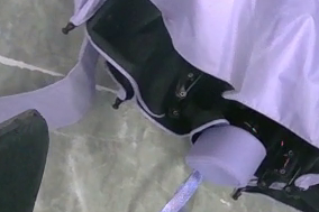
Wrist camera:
- How wide is the stubby lavender handle at (x=226, y=155), so I know how far to open the claw?
- 34 mm.
- Give me the depth of the stubby lavender handle at (x=226, y=155).
- 251 mm.
